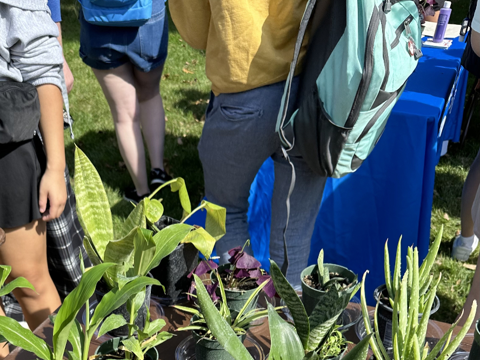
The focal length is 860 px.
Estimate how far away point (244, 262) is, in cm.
148.7
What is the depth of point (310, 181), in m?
1.962
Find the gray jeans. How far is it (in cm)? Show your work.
Location: (241, 164)
Opposite edges: (227, 94), (298, 283)
Apparent span = sqrt((298 - 227)^2 + (283 - 94)^2) = 202 px
Real span ≈ 46.0 cm
Distance from the camera = focal length * real span / apparent span = 860 * 46.0 / 202 = 195.8 cm
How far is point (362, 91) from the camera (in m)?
1.618
